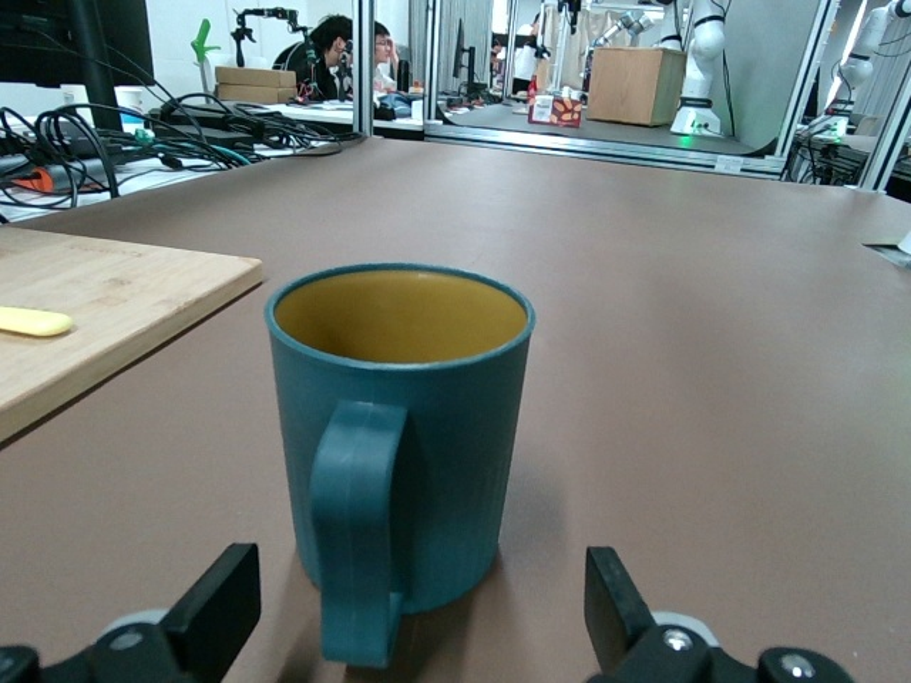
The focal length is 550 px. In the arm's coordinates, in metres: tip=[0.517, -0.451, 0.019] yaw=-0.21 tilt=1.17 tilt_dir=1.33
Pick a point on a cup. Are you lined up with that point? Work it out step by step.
Cup: pixel (349, 363)
Where the gripper would land if lowered vertically: (425, 556)
Error right in the image ≈ -0.021 m
Error up in the image ≈ 0.003 m
Image right, in the arm's axes = (cos(yaw), sin(yaw)) = (cos(-0.21), sin(-0.21)) = (0.978, -0.208)
Image up, in the arm's axes = (-sin(yaw), cos(yaw)) = (0.208, 0.978)
Move = error right × image right + error up × image up = -0.021 × (0.978, -0.208) + 0.003 × (0.208, 0.978) = (-0.020, 0.007) m
Goal = tip + move = (0.517, -0.451) + (-0.020, 0.007) = (0.497, -0.444) m
Length of the move = √((-0.020)² + 0.007²) = 0.021 m
Lined up (within 0.02 m)? 0.021 ≥ 0.02, so no
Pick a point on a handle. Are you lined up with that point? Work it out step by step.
Handle: pixel (359, 447)
Where the gripper would land if lowered vertically: (425, 556)
Error right in the image ≈ -0.016 m
Error up in the image ≈ -0.017 m (as if seen from straight overhead; perspective puts the point's pixel above the landing spot)
Image right, in the arm's axes = (cos(yaw), sin(yaw)) = (cos(-0.21), sin(-0.21)) = (0.978, -0.208)
Image up, in the arm's axes = (-sin(yaw), cos(yaw)) = (0.208, 0.978)
Move = error right × image right + error up × image up = -0.016 × (0.978, -0.208) + (-0.017) × (0.208, 0.978) = (-0.019, -0.013) m
Goal = tip + move = (0.517, -0.451) + (-0.019, -0.013) = (0.498, -0.464) m
Length of the move = √((-0.019)² + (-0.013)²) = 0.023 m
Lined up (within 0.02 m)? 0.023 ≥ 0.02, so no
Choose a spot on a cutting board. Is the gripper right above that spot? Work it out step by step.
Cutting board: pixel (128, 295)
Where the gripper would land if lowered vertically: (425, 556)
Error right in the image ≈ -0.204 m
Error up in the image ≈ 0.216 m
Image right, in the arm's axes = (cos(yaw), sin(yaw)) = (cos(-0.21), sin(-0.21)) = (0.978, -0.208)
Image up, in the arm's axes = (-sin(yaw), cos(yaw)) = (0.208, 0.978)
Move = error right × image right + error up × image up = -0.204 × (0.978, -0.208) + 0.216 × (0.208, 0.978) = (-0.155, 0.254) m
Goal = tip + move = (0.517, -0.451) + (-0.155, 0.254) = (0.362, -0.197) m
Length of the move = √((-0.155)² + 0.254²) = 0.298 m
Lined up (within 0.02 m)? 0.298 ≥ 0.02, so no
